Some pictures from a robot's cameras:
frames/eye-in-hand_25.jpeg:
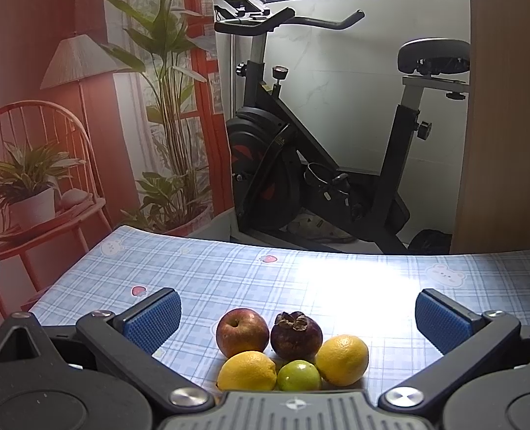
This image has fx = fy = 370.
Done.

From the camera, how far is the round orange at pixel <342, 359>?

About 35.4 centimeters

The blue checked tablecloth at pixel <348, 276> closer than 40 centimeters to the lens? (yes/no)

No

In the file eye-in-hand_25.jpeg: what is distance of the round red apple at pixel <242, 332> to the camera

About 40.0 centimeters

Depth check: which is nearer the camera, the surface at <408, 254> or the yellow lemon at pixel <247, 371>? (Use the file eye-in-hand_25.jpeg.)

The yellow lemon at pixel <247, 371>

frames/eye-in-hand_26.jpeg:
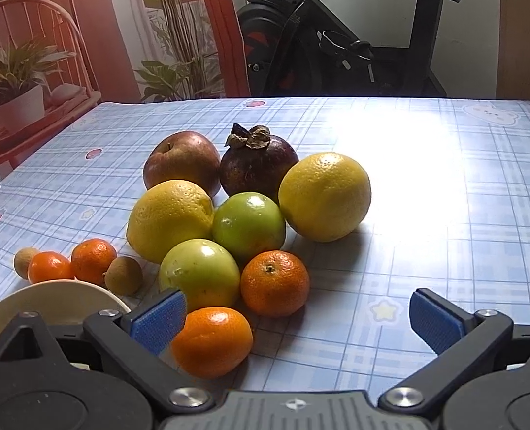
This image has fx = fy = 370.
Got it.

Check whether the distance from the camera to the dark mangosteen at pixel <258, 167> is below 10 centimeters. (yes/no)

No

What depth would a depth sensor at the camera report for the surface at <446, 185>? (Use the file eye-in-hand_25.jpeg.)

About 121.9 centimeters

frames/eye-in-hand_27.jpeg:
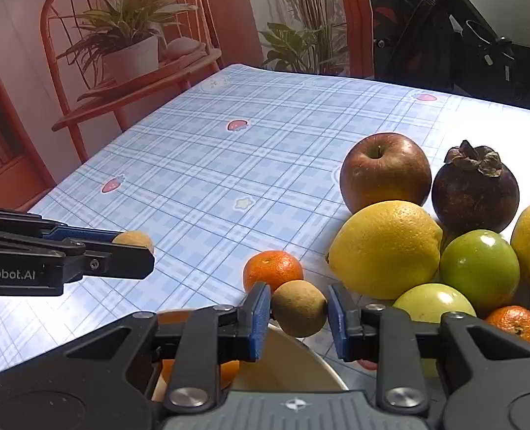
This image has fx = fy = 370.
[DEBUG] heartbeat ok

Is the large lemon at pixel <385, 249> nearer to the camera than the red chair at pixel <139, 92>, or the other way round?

The large lemon

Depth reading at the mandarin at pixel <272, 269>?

About 21.4 centimeters

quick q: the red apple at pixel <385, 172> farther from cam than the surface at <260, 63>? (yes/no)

No

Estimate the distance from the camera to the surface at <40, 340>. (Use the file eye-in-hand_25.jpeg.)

About 7.1 centimeters

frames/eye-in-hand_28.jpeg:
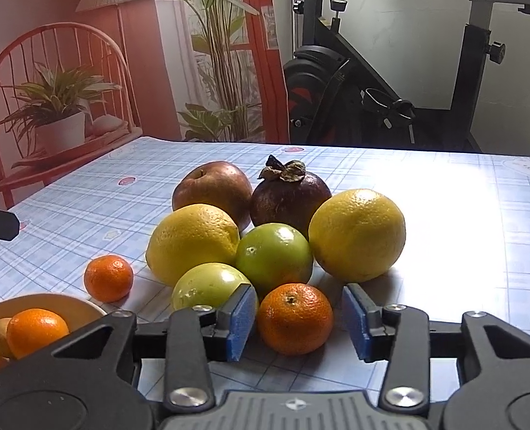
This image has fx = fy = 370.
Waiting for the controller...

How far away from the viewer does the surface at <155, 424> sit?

About 5.2 centimeters

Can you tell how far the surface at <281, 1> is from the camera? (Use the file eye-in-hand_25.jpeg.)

About 135.2 centimeters

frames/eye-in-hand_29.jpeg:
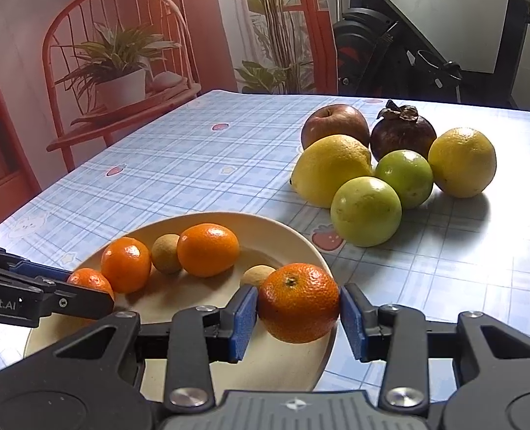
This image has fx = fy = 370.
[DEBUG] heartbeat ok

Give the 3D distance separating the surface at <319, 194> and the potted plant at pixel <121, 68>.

About 81.1 centimeters

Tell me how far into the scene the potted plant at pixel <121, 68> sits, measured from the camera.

About 86.1 centimeters

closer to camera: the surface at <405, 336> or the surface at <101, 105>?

The surface at <405, 336>

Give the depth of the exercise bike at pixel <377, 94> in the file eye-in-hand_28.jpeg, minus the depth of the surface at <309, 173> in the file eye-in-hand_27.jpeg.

49.9 centimeters

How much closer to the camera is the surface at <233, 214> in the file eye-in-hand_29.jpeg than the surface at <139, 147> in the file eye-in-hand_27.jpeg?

18.3 centimeters

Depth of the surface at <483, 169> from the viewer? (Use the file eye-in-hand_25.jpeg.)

About 56.0 centimeters

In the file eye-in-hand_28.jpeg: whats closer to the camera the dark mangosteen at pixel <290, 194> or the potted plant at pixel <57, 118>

The dark mangosteen

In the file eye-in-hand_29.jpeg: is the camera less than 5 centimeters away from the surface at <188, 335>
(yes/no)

No

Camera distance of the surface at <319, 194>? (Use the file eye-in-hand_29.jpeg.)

About 27.3 centimeters

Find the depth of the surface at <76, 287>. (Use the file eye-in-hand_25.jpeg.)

About 58.3 centimeters

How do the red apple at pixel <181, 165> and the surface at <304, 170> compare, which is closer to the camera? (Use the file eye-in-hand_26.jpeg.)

The surface at <304, 170>

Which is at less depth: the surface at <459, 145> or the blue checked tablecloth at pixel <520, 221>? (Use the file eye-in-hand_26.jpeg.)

The blue checked tablecloth at pixel <520, 221>

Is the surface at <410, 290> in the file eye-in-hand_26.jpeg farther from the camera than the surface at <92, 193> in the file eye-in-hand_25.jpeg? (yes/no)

No

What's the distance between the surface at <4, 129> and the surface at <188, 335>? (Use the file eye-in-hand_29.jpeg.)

About 95.7 centimeters

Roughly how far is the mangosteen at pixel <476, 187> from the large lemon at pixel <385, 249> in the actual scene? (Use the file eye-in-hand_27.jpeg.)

About 7.6 centimeters

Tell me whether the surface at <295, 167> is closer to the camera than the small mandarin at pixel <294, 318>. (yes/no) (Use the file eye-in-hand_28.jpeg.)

No

